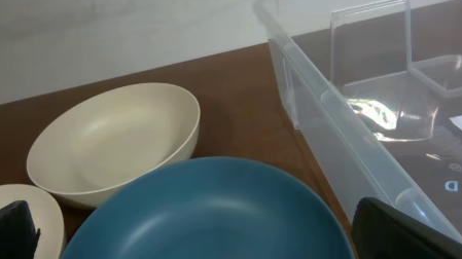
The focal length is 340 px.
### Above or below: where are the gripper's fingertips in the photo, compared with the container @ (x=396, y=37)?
below

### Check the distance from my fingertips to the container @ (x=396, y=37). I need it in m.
0.418

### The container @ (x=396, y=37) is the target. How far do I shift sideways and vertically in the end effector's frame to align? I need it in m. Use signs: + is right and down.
[0.246, 0.040]

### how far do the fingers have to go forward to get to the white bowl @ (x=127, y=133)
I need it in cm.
31.4

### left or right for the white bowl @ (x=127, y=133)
left

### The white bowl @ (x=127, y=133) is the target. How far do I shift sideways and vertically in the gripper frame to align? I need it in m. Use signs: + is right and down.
[-0.096, 0.167]

